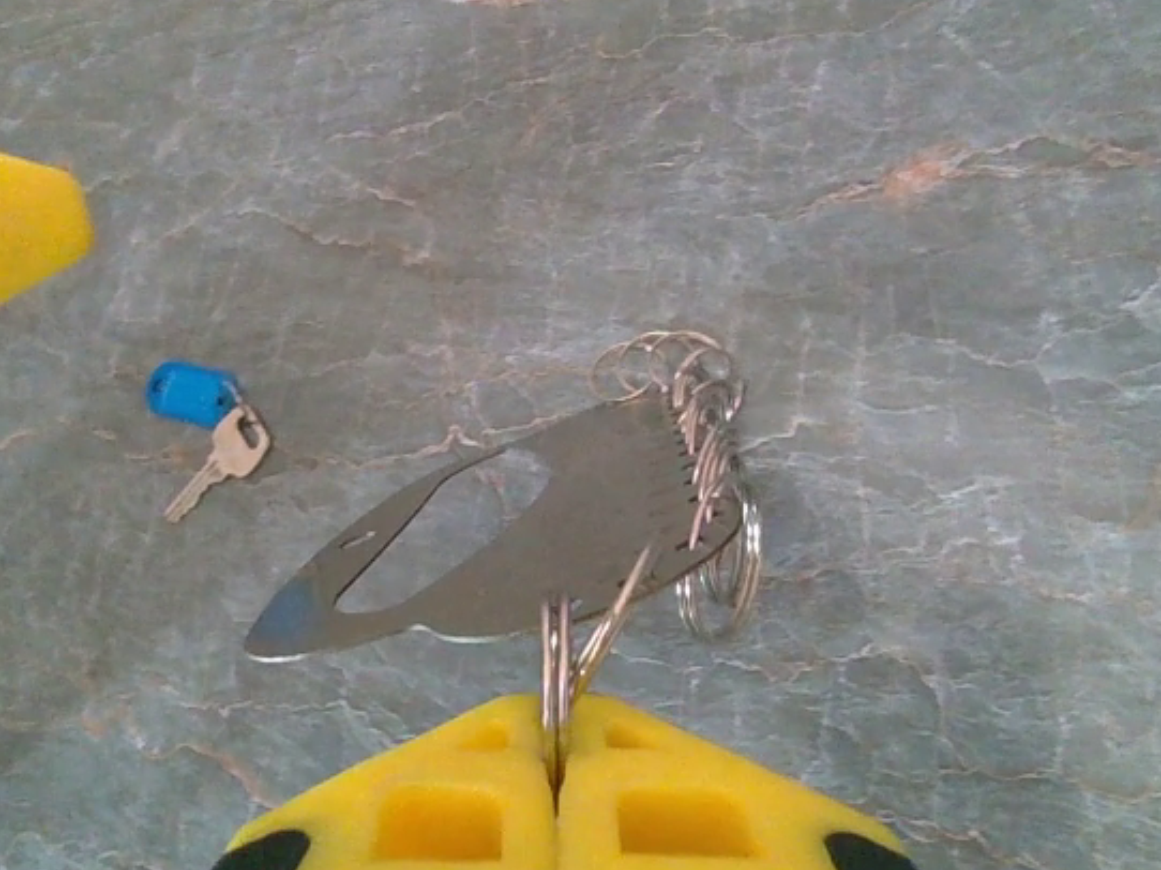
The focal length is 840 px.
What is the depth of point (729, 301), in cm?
23.6
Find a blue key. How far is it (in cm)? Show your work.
Location: (187, 393)
Opposite edges: (185, 420), (198, 366)
Span in pixels = sqrt((198 - 185)**2 + (420 - 366)**2) = 56 px
Actual span ~ 2.1 cm
Depth = focal length * actual span / span in pixels = 840 * 2.1 / 56 = 31.5 cm
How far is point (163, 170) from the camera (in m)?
0.358
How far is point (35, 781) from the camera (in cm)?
30.7
